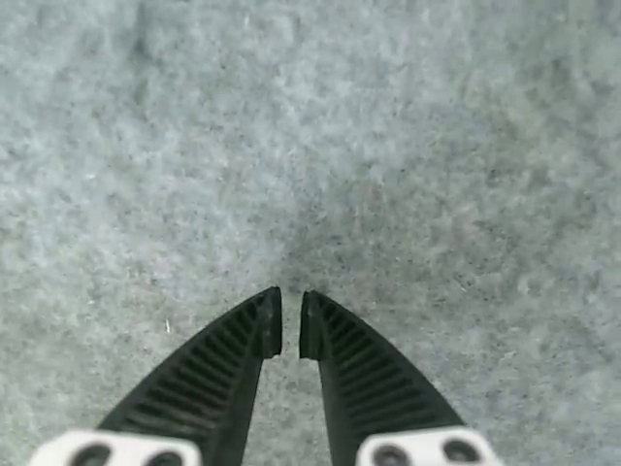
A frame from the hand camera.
How far is pixel 321,154 from me, looking through this camera? Use centimetres. Roughly is fine.
=> 12 cm
What's the depth to pixel 220,16? Use centimetres. Roughly is fine.
=> 11 cm
What is the distance between pixel 415,113 and pixel 321,154, measured point to point? Use centimetres. Roughly is fine.
=> 3 cm
What is the depth value of pixel 86,83? Use centimetres. Roughly is fine.
=> 11 cm
Based on this photo, what's the distance between pixel 98,368 and pixel 436,16? Use centimetres. Roughly is fine.
=> 14 cm
